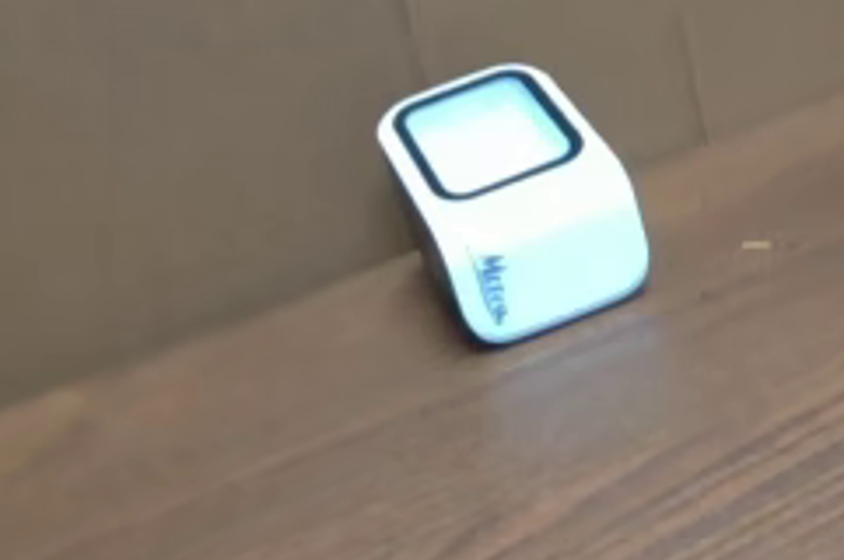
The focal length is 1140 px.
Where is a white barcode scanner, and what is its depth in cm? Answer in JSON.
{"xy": [509, 173], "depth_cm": 50.7}
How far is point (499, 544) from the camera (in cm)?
39.5
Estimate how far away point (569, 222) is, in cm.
49.4
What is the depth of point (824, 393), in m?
0.41
